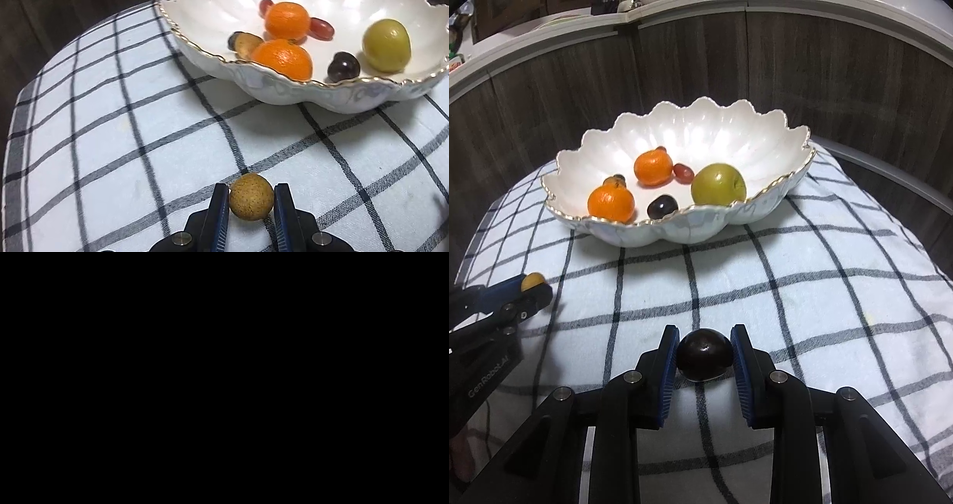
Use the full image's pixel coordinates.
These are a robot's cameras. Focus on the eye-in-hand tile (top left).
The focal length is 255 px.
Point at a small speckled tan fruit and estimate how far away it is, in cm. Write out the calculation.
Location: (251, 202)
Opposite edges: (228, 196), (274, 196)
Apparent span = 274 - 228 = 46 px
Real span ≈ 2.1 cm
Distance from the camera = focal length · real span / apparent span = 255 · 2.1 / 46 = 11.6 cm
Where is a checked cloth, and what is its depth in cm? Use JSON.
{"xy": [121, 158], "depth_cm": 17.4}
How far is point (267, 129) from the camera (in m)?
0.187
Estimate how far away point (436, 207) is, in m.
0.134
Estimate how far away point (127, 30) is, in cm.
29.9
